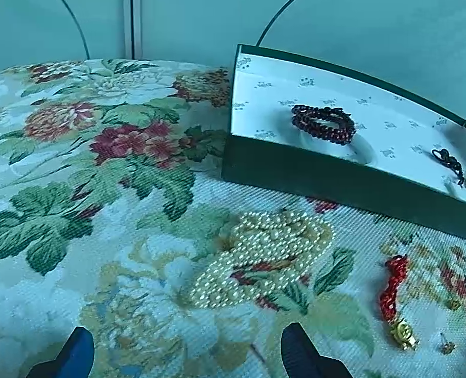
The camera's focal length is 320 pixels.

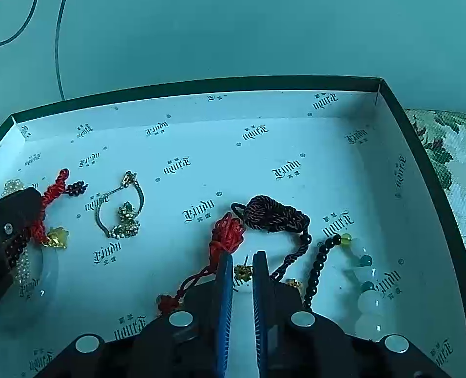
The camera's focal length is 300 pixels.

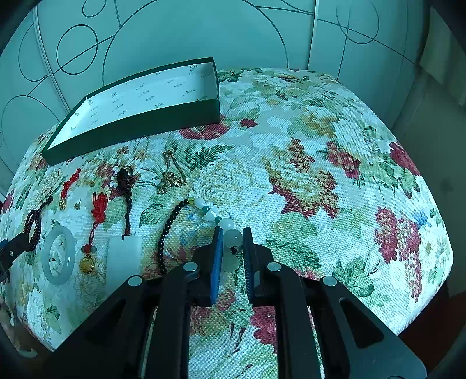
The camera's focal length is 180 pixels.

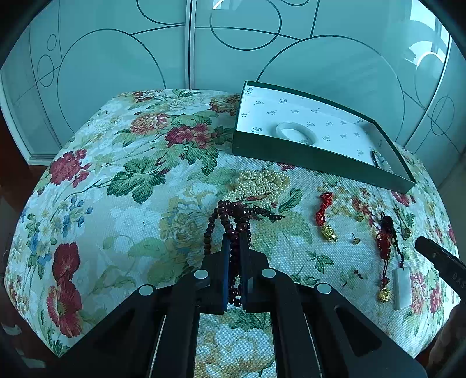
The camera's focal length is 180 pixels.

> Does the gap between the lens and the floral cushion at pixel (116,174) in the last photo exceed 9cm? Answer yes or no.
yes
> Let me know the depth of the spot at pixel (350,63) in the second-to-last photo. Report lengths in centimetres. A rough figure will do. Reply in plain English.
The camera is separated from the spot at pixel (350,63) in the second-to-last photo by 39cm.
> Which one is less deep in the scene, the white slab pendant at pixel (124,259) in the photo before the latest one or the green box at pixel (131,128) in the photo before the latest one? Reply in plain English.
Between the white slab pendant at pixel (124,259) in the photo before the latest one and the green box at pixel (131,128) in the photo before the latest one, the one that comes first in depth is the white slab pendant.
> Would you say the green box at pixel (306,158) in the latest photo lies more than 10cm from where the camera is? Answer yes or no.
yes
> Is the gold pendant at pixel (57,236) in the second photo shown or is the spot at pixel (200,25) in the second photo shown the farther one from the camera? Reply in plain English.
When the gold pendant at pixel (57,236) in the second photo shown and the spot at pixel (200,25) in the second photo shown are compared by camera distance, the farther is the spot at pixel (200,25) in the second photo shown.
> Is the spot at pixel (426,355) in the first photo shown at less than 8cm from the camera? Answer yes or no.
no
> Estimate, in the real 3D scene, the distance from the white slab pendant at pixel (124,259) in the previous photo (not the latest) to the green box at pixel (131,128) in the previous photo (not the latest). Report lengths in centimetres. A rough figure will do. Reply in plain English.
Taking depth into account, the white slab pendant at pixel (124,259) in the previous photo (not the latest) and the green box at pixel (131,128) in the previous photo (not the latest) are 16cm apart.
